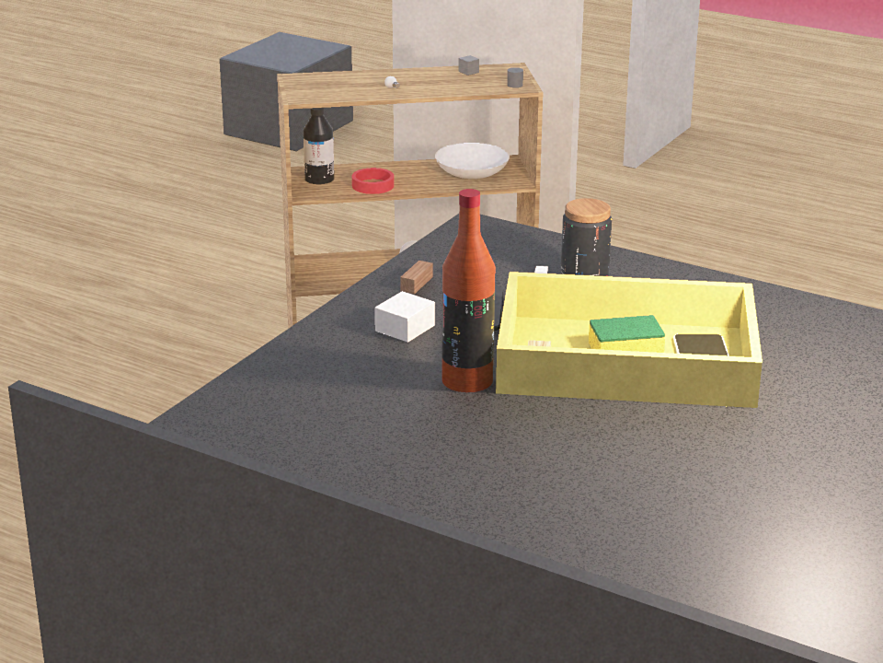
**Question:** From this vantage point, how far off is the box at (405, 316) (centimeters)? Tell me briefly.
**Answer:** The depth is 260 cm.

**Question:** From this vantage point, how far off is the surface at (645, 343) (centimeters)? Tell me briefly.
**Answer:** The depth is 255 cm.

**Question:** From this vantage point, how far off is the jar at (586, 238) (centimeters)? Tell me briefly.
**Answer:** The depth is 273 cm.

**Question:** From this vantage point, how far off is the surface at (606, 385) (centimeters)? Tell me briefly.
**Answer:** The depth is 245 cm.

